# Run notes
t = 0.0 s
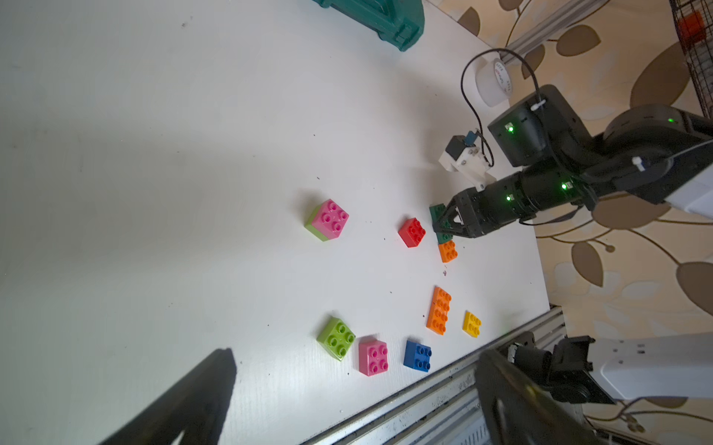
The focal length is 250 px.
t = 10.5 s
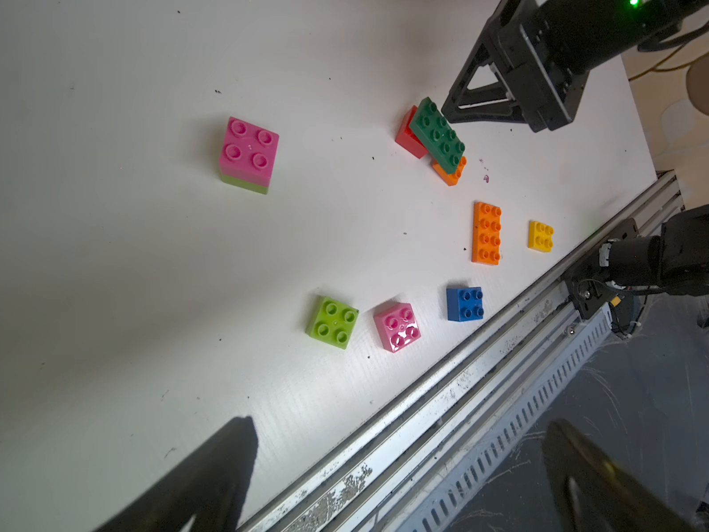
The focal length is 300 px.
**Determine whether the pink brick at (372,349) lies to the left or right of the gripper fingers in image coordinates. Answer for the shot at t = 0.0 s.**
right

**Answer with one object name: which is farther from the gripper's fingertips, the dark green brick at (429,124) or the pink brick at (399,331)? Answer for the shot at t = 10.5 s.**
the dark green brick

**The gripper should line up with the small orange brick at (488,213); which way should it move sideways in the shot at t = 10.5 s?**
right

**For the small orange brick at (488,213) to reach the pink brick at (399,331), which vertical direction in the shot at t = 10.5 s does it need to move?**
down

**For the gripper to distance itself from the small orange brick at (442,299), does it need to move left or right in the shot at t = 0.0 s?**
left

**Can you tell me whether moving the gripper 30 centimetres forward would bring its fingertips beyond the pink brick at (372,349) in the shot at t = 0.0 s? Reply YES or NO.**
YES

